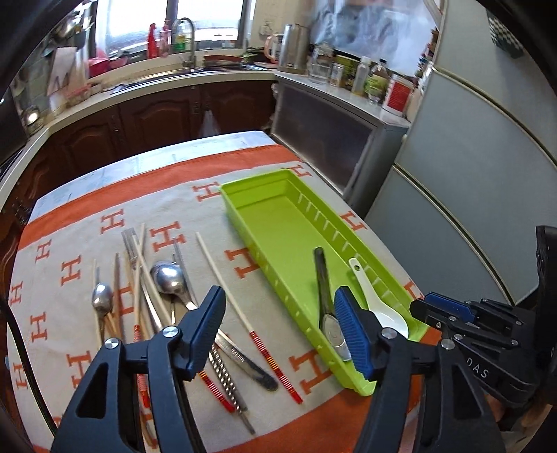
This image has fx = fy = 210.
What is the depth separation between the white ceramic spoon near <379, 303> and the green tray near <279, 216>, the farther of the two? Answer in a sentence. The green tray near <279, 216> is 9.1 centimeters farther back.
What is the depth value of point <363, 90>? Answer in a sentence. That's 69.2 centimeters.
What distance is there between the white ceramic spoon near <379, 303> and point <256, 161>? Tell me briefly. Around 34.1 centimeters, point to point.
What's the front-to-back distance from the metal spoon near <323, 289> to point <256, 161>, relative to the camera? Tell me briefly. 18.1 centimeters behind.
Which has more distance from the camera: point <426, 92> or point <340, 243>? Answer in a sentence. That would be point <426, 92>.
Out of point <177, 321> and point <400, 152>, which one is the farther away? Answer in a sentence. Point <400, 152>, it's more distant.
